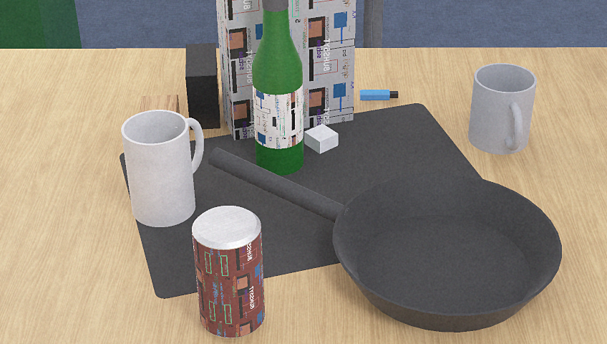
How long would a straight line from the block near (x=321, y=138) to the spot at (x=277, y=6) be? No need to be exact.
The distance separating the block near (x=321, y=138) and the spot at (x=277, y=6) is roughly 21cm.
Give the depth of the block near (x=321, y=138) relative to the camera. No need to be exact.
The distance from the camera to the block near (x=321, y=138) comes out to 123cm.
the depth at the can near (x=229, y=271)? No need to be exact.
Measured from the camera, the can near (x=229, y=271) is 91cm away.
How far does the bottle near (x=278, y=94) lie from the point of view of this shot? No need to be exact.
The distance from the camera to the bottle near (x=278, y=94) is 113cm.
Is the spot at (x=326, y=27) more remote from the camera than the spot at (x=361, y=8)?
No.
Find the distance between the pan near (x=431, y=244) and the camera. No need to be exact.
The range from the camera to the pan near (x=431, y=244) is 107cm.
